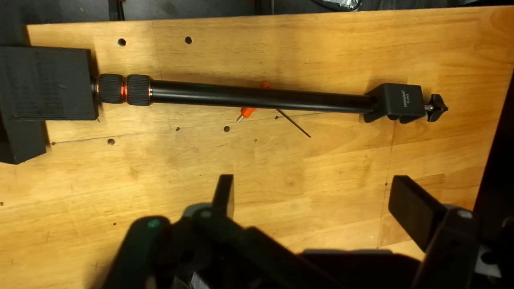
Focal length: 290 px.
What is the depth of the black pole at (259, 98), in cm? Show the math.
True span ≈ 51.2 cm
Opposite edges: (97, 93), (445, 105)
Span in pixels = √((445 - 97)² + (105 - 93)²) = 348 px
Depth = focal length · true span / span in pixels = 290 · 51.2 / 348 = 42.7 cm
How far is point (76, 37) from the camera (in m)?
0.349
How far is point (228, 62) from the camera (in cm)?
40.2
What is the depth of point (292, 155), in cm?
48.0
